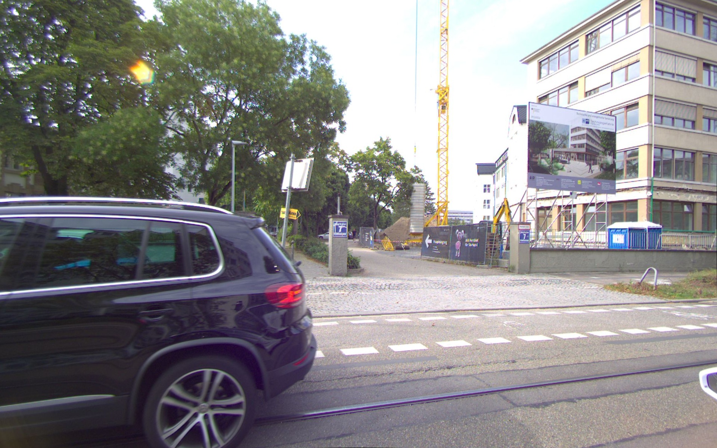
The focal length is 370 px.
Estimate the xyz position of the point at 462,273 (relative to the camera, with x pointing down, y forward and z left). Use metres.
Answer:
(1.63, 13.47, -3.69)

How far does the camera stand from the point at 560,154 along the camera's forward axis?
52.8 feet

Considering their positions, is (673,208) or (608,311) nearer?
(608,311)

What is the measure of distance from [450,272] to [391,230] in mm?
39142

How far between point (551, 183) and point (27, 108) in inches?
915

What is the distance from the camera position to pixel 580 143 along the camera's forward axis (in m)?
16.5

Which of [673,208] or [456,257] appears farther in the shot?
[673,208]

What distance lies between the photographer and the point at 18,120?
18950 millimetres

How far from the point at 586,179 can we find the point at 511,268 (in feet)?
19.1

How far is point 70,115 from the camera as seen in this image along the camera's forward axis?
16.7 meters

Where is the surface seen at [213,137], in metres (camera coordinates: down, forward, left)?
(-3.66, 15.72, 6.31)

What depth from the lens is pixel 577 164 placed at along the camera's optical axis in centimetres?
1640

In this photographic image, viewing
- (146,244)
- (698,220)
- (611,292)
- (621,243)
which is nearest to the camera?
(146,244)

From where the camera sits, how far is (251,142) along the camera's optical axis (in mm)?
16078

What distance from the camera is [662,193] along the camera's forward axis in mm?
30190

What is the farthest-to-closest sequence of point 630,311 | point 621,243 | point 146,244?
point 621,243 > point 630,311 > point 146,244

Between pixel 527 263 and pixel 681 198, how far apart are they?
87.4 ft

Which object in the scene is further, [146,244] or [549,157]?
[549,157]

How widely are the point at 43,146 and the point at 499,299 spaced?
21.6 meters

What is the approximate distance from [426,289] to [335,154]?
34224 millimetres

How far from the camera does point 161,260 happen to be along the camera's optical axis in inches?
95.0

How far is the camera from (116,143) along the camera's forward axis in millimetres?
15143

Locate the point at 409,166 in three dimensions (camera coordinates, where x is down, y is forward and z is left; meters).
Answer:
(-6.48, 41.17, -5.39)
